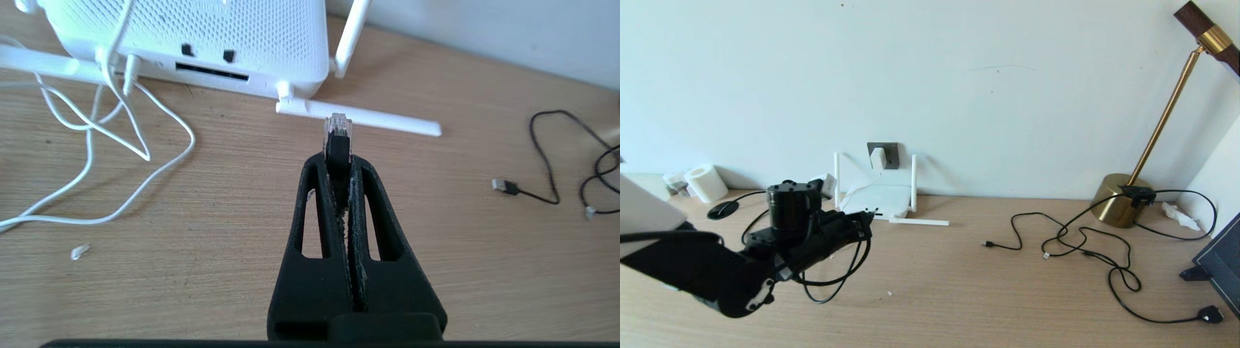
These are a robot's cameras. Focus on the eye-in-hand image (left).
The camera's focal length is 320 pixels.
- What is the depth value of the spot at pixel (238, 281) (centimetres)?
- 22.3 cm from the camera.
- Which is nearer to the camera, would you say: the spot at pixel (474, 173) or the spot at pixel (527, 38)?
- the spot at pixel (474, 173)
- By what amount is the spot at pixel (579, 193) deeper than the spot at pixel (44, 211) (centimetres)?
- 19.0 cm, approximately.
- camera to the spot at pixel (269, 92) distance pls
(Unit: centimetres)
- Roughly 26.6 cm from the viewpoint.
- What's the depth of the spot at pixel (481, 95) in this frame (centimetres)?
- It's 38.3 cm away.
